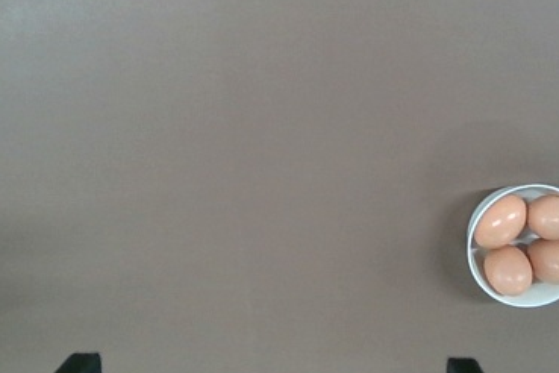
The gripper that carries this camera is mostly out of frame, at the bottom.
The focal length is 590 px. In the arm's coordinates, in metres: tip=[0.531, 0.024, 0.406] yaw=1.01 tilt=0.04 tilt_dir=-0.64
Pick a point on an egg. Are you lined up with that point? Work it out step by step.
Egg: pixel (500, 225)
Spot straight below the gripper: (303, 152)
Gap right in the image ≈ 0.183 m
Gap up in the image ≈ -0.064 m
Image right, in the arm's axes = (cos(yaw), sin(yaw)) = (cos(1.01), sin(1.01)) = (0.532, 0.847)
Image up, in the arm's axes = (-sin(yaw), cos(yaw)) = (-0.847, 0.532)
Move = gap right * image right + gap up * image up = 0.183 * (0.532, 0.847) + (-0.064) * (-0.847, 0.532) = (0.152, 0.121) m
New position = tip + move = (0.531, 0.024) + (0.152, 0.121) = (0.683, 0.145) m
Distance to move = sqrt(0.152^2 + 0.121^2) = 0.194 m
Lined up (within 0.02 m)? 0.194 >= 0.02, so no
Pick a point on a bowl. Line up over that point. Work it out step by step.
Bowl: pixel (541, 293)
Spot straight below the gripper: (303, 152)
Gap right in the image ≈ 0.223 m
Gap up in the image ≈ -0.130 m
Image right, in the arm's axes = (cos(yaw), sin(yaw)) = (cos(1.01), sin(1.01)) = (0.532, 0.847)
Image up, in the arm's axes = (-sin(yaw), cos(yaw)) = (-0.847, 0.532)
Move = gap right * image right + gap up * image up = 0.223 * (0.532, 0.847) + (-0.130) * (-0.847, 0.532) = (0.229, 0.120) m
New position = tip + move = (0.531, 0.024) + (0.229, 0.120) = (0.760, 0.144) m
Distance to move = sqrt(0.229^2 + 0.120^2) = 0.259 m
Lined up before the move (within 0.02 m)? 0.259 >= 0.02, so no
